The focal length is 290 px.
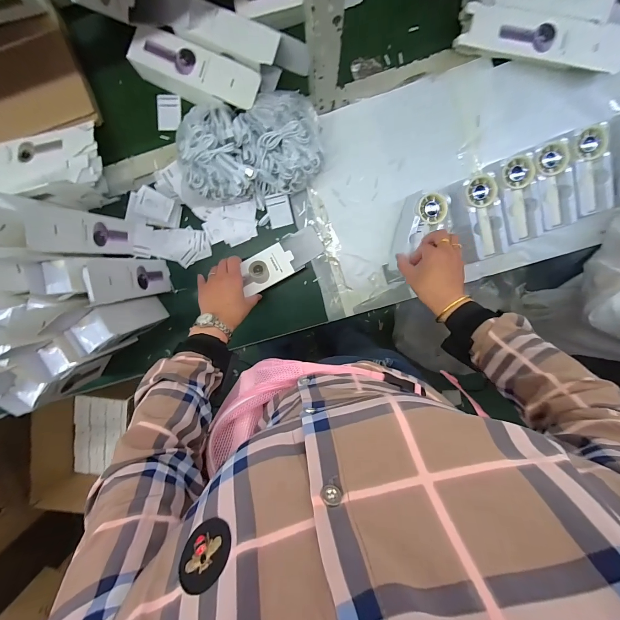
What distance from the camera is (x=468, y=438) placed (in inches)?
7.44

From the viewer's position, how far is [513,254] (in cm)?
62.7

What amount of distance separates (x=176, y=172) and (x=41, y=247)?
28.3cm

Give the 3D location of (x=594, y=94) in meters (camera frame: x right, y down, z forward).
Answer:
(0.544, -0.414, 0.564)

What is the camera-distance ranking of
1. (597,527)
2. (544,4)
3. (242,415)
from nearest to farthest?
(597,527) < (242,415) < (544,4)

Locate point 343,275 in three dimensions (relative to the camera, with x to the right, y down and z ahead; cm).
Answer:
(7.1, -7.3, 63.4)

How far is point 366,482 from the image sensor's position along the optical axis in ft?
0.604

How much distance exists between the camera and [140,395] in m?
0.384

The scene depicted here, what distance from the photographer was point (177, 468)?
32.9cm

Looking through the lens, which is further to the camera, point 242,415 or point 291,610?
point 242,415

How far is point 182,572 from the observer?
17.0cm

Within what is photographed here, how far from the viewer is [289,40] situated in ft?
1.727

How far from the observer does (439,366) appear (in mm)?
1077

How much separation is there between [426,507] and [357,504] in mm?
38

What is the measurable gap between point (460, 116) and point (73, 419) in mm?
1544

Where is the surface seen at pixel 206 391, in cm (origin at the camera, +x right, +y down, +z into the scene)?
(-14.5, 11.4, 41.4)

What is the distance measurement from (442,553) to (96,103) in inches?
34.62

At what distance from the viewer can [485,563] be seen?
14.1cm

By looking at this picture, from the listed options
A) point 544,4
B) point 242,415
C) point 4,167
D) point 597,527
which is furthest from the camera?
point 4,167

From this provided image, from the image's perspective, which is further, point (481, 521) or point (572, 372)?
point (572, 372)

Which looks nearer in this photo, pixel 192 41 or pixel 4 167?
pixel 192 41

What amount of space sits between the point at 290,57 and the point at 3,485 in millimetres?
1456

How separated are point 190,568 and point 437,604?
0.432 ft
